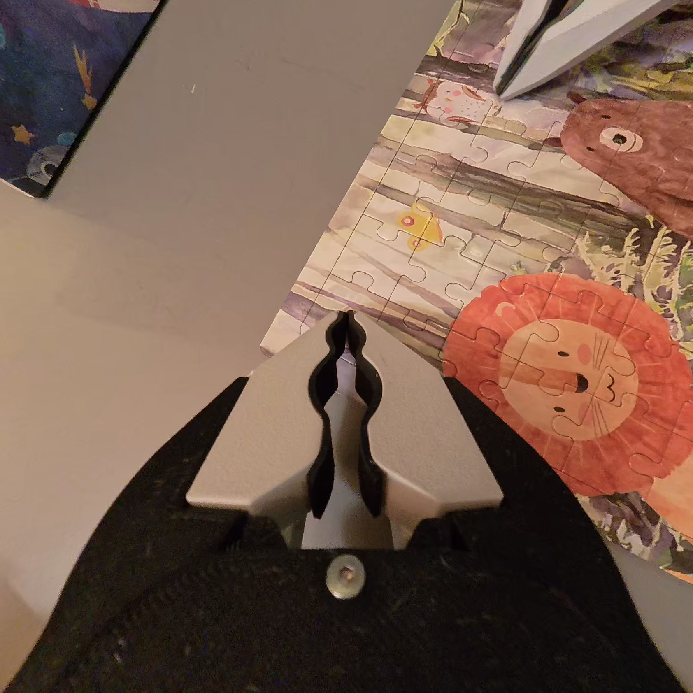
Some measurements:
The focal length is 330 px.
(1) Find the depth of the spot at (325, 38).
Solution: 7.4 inches
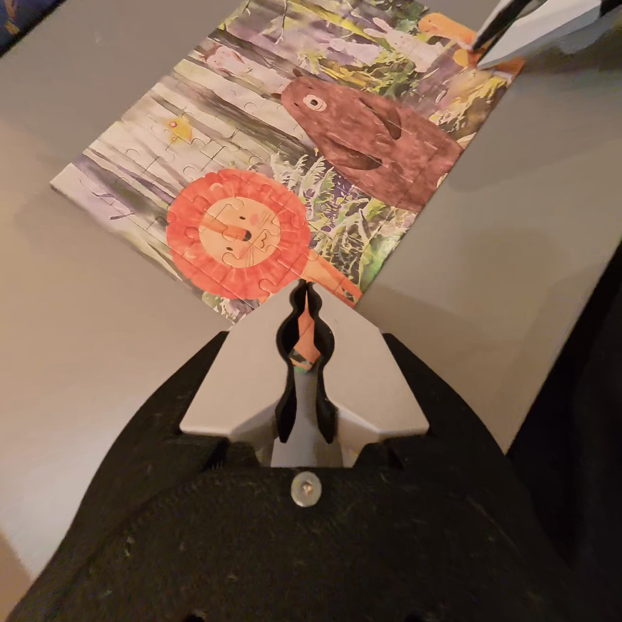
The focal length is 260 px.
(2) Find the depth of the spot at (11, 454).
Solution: 5.7 inches
